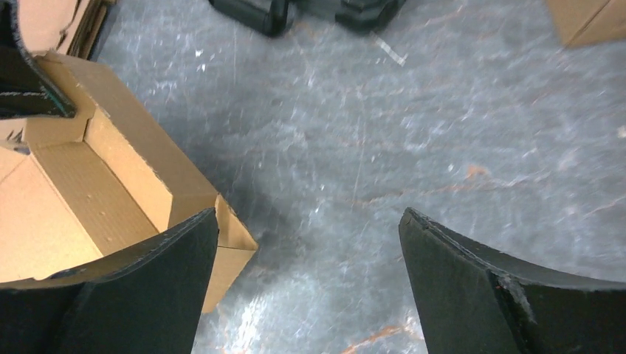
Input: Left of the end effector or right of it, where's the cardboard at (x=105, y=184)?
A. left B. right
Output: A
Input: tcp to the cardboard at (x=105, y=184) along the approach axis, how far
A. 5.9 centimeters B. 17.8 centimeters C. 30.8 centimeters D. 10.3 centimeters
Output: D
